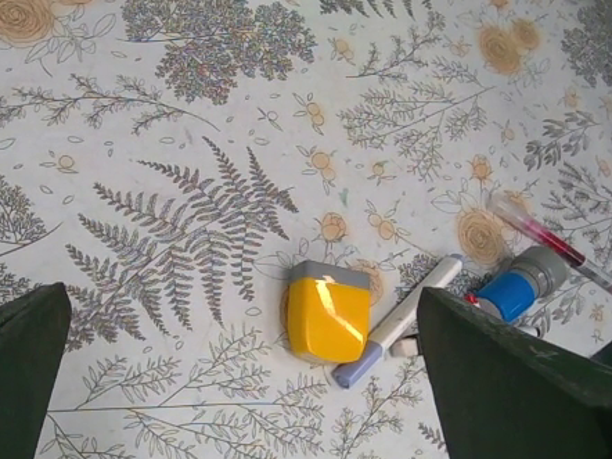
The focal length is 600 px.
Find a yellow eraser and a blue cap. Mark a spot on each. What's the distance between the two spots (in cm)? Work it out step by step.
Yellow eraser: pixel (326, 287), depth ≈ 32.5 cm
Blue cap: pixel (346, 375), depth ≈ 33.0 cm
Difference across the image ≈ 5.0 cm
Depth difference = 33.0 − 32.5 = 0.5 cm
Distance = √(difference across the image² + depth difference²) = √(5.0² + 0.5²) = 5.0 cm
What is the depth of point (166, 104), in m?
0.351
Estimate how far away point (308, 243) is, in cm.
35.7
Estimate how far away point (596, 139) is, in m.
0.493
